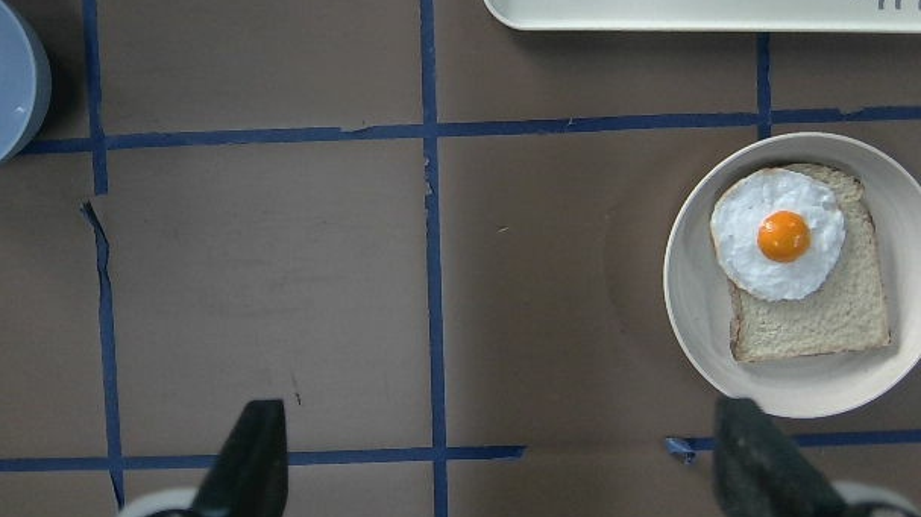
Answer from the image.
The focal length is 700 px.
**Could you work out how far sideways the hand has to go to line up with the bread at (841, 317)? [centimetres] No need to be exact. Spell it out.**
right twenty-seven centimetres

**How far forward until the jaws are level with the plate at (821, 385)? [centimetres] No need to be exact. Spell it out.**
thirty-three centimetres

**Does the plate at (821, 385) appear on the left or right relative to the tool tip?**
right

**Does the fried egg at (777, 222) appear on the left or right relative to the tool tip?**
right

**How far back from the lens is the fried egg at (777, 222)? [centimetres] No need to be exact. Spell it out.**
forty-eight centimetres

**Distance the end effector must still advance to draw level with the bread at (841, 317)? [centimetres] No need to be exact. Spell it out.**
thirty-three centimetres

